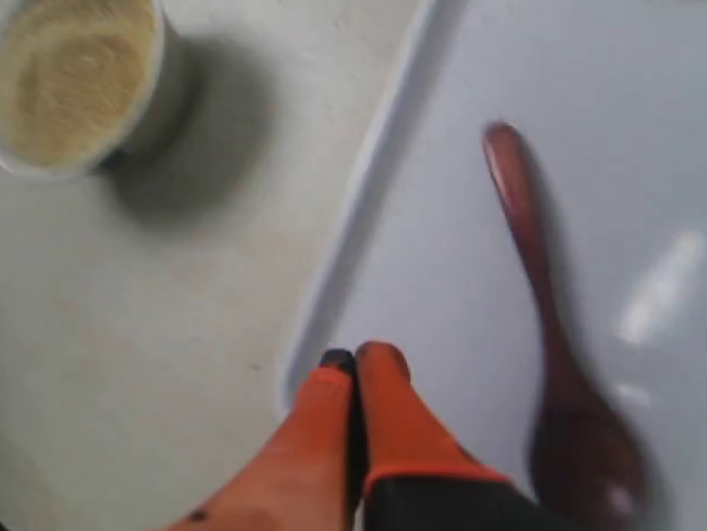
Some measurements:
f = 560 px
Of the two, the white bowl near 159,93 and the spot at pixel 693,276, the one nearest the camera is the spot at pixel 693,276.
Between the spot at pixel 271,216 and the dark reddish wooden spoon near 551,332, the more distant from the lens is the spot at pixel 271,216.
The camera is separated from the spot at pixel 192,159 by 316 mm.
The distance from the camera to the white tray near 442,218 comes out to 256 mm.
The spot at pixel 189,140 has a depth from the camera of 319 mm.
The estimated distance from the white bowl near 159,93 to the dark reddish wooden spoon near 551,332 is 210 mm.
